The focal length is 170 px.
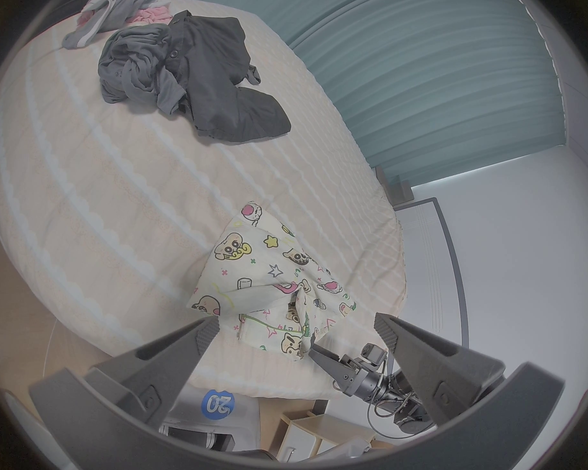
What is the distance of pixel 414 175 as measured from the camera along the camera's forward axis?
1.441m

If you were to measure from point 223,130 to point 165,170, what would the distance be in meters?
0.119

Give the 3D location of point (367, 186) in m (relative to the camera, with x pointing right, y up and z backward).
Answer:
(0.457, 0.305, -0.967)

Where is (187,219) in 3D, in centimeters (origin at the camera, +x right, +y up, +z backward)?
(-15.0, 2.2, -21.1)

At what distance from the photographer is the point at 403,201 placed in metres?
1.410

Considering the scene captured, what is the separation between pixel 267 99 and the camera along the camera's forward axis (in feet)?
1.111

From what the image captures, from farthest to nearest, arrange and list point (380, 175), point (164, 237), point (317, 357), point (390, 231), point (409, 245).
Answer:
point (380, 175), point (409, 245), point (390, 231), point (317, 357), point (164, 237)

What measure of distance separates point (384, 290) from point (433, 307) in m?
0.470

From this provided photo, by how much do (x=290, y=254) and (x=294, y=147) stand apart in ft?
1.120

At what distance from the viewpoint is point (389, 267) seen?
0.733 m

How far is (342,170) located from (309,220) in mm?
407

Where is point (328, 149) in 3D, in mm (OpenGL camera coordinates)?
(141, 360, -642)

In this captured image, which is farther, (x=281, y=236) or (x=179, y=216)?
(x=281, y=236)

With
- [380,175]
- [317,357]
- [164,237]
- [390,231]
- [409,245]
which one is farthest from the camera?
[380,175]

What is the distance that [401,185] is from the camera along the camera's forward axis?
4.789ft

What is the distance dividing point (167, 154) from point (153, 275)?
176mm

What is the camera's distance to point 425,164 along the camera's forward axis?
4.283 ft

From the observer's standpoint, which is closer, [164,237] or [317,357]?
[164,237]

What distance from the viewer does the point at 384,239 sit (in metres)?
0.826

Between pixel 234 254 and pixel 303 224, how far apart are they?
8.57 inches

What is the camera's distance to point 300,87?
0.622 metres

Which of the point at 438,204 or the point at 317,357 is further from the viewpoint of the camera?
the point at 438,204

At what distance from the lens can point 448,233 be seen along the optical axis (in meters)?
0.961
